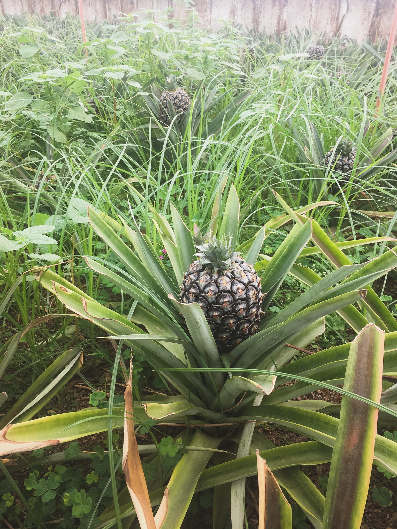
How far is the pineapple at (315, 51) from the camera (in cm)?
414.8
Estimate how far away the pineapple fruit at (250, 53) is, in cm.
404.7
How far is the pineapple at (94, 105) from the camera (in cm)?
265.0
